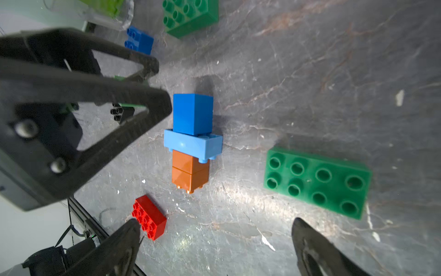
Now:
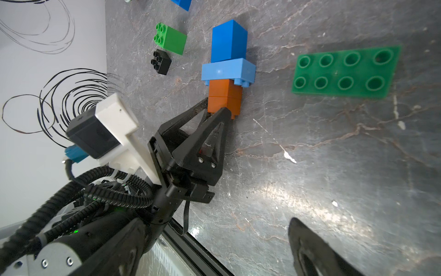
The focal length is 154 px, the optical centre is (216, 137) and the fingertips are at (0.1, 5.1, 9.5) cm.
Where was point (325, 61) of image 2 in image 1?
[296, 167]
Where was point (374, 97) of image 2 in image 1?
[348, 217]
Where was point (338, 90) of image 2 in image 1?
[312, 200]
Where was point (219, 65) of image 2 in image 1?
[182, 138]
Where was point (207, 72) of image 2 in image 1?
[169, 140]
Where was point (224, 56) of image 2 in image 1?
[187, 129]
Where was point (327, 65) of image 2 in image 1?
[298, 174]
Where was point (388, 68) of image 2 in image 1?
[360, 194]
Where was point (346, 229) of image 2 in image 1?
out of view
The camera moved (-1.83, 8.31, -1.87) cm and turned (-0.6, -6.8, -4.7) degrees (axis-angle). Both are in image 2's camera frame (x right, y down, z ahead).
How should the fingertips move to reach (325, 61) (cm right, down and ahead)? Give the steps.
In image 1: (296, 167)
Lens distortion: small
With the camera's turn undone = (296, 167) rotated by (0.6, 6.8, 4.7) degrees = (318, 175)
Shift in y = 175 − 61 = 114 px
Pixels from centre = 175 − 137 = 38 px
Depth = (focal length × move down − pixels from centre × move ahead) ÷ shift = (154 × 8.31 − 38 × (-1.87)) ÷ 114 = (1279.74 − (-71.06)) ÷ 114 = 1350.8 ÷ 114 = 11.8 cm
Right of the camera ≈ 8.4 cm
Down from the camera ≈ -5.4 cm
Offset = (right, down, depth) − fingertips = (8.4, -5.4, 11.8) − (0.1, 5.1, 9.5) = (8.3, -10.5, 2.3) cm
Is that point where the fingertips would close? no
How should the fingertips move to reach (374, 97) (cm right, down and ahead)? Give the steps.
In image 1: (348, 217)
Lens distortion: small
With the camera's turn undone = (348, 217) rotated by (0.6, 6.8, 4.7) degrees = (374, 237)
Shift in y = 237 − 97 = 140 px
Pixels from centre = 237 − 137 = 100 px
Depth = (focal length × move down − pixels from centre × move ahead) ÷ shift = (154 × 8.31 − 100 × (-1.87)) ÷ 140 = (1279.74 − (-187)) ÷ 140 = 1466.74 ÷ 140 = 10.5 cm
Right of the camera = (x − centre x) × depth ÷ focal length = (374 − 216) × 10.5 ÷ 154 = 10.8 cm
Down from the camera = (y − centre y) × depth ÷ focal length = (97 − 137) × 10.5 ÷ 154 = -2.7 cm
Offset = (right, down, depth) − fingertips = (10.8, -2.7, 10.5) − (0.1, 5.1, 9.5) = (10.7, -7.8, 1.0) cm
Is that point where the fingertips would close? no
